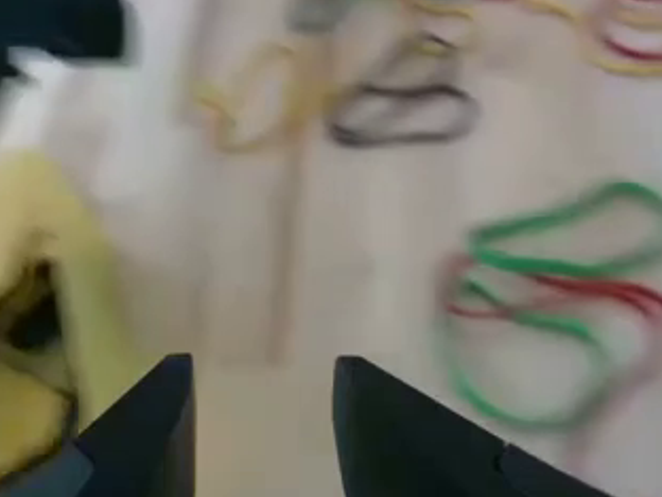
depth of the spot at (317, 302)
[a] 66 millimetres
[b] 306 millimetres
[c] 143 millimetres
b
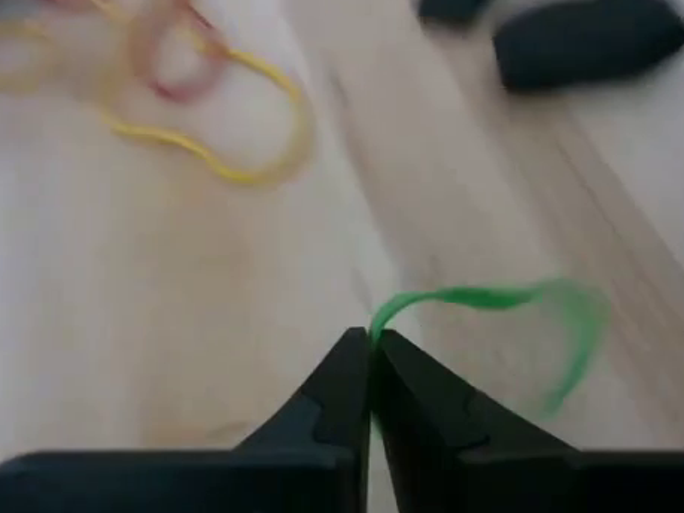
depth of the spot at (277, 33)
[a] 184 millimetres
[b] 319 millimetres
[c] 553 millimetres
[d] 106 millimetres
a
